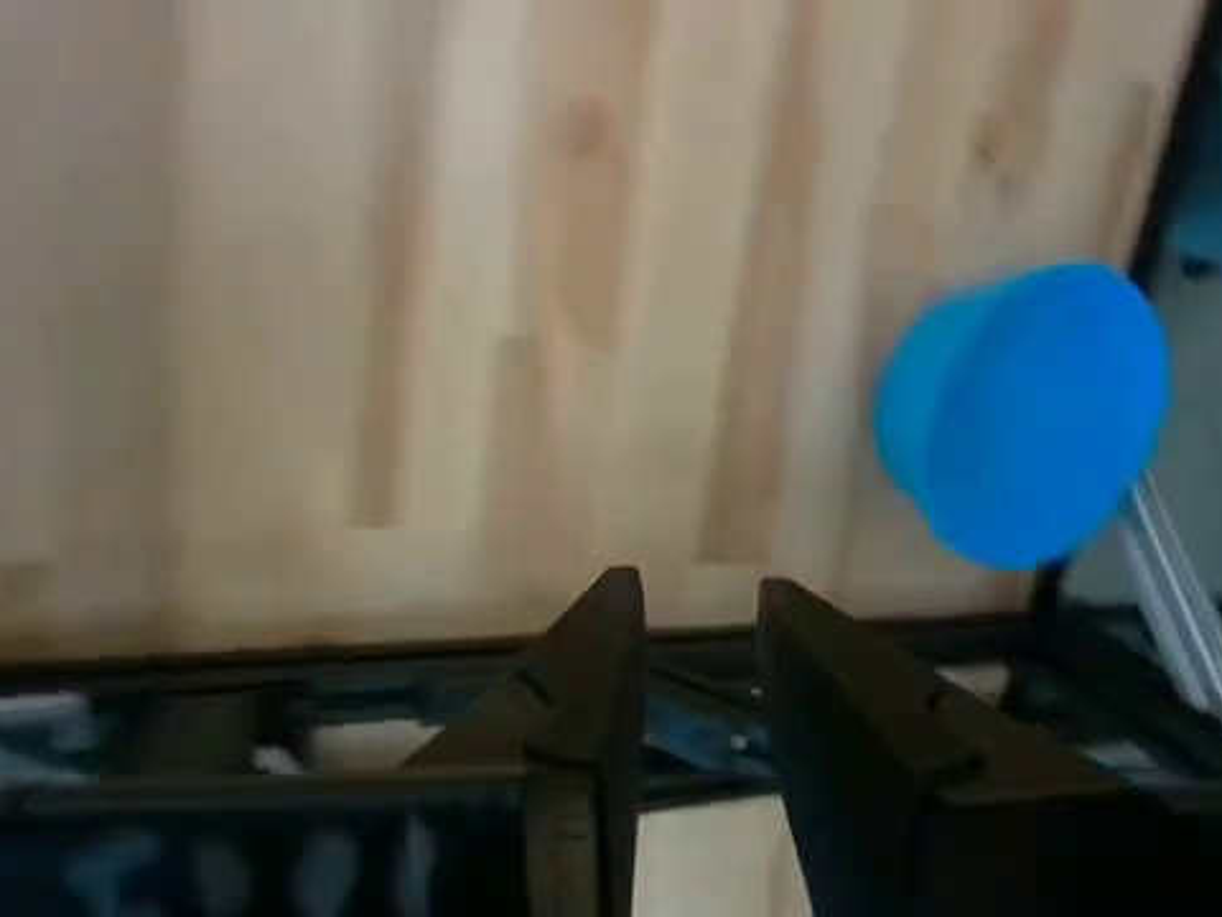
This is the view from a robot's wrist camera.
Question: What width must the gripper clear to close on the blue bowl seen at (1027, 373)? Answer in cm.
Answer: 11.5

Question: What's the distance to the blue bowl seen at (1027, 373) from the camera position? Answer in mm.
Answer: 343

